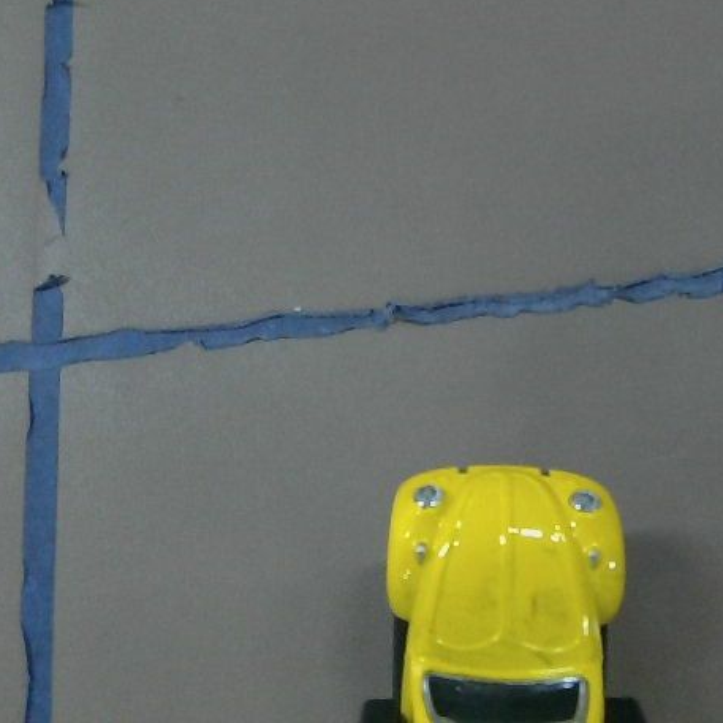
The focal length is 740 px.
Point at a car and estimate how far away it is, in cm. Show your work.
Location: (507, 552)
Endpoints: (388, 594), (622, 594)
Apparent size = 622 - 388 = 234 px
Actual size ≈ 4.5 cm
Depth = focal length * actual size / apparent size = 740 * 4.5 / 234 = 14.2 cm
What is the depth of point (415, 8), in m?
0.237
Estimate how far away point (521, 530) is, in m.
0.137
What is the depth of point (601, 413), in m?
0.204
